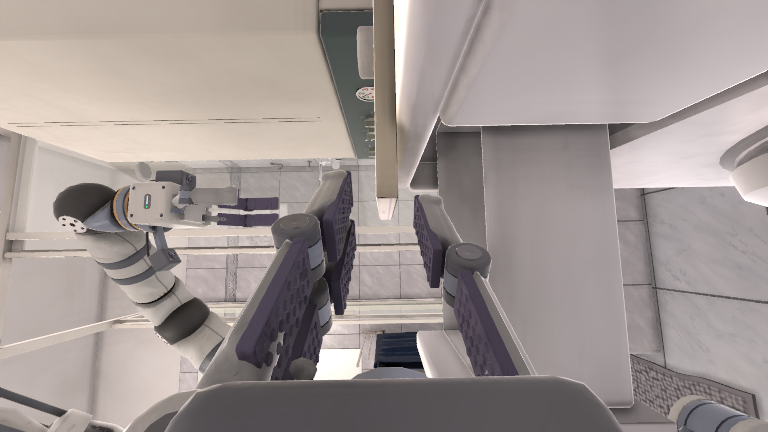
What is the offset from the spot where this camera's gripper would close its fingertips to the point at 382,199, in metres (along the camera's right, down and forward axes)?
(-0.001, -0.015, 0.028)

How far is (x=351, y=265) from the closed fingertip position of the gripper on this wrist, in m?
0.024

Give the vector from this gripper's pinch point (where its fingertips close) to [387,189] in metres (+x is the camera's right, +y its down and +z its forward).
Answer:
(0.002, -0.020, 0.024)

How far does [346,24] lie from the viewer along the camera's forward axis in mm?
346

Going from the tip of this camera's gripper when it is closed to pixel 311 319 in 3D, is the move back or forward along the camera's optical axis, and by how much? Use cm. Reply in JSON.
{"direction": "back", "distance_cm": 4.0}

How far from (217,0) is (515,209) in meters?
0.417

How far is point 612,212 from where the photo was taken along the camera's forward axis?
156 millimetres

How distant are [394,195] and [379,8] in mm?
108

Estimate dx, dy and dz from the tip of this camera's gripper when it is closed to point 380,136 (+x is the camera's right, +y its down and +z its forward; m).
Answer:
(-0.002, -0.049, 0.026)

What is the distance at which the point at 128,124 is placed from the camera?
0.574 metres

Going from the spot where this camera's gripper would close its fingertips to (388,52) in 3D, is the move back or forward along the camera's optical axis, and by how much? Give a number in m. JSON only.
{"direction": "forward", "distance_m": 0.031}

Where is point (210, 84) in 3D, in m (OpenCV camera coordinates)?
(-0.264, -0.200, 0.445)

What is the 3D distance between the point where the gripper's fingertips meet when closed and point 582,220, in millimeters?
108

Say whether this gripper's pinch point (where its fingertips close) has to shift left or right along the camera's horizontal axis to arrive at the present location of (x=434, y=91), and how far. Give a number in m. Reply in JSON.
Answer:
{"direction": "right", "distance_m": 0.020}

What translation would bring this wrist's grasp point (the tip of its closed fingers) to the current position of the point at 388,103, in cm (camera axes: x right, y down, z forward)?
(0.2, -6.8, 2.8)

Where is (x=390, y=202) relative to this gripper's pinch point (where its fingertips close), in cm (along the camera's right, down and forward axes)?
(0.4, -1.4, 4.0)

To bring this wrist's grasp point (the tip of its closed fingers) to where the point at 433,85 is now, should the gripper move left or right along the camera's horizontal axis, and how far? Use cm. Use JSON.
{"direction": "right", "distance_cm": 1.9}

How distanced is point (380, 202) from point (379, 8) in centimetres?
11.0

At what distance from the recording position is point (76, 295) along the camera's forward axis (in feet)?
5.437

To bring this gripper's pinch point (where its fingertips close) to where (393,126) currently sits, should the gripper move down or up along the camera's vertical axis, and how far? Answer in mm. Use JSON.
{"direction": "up", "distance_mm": 55}
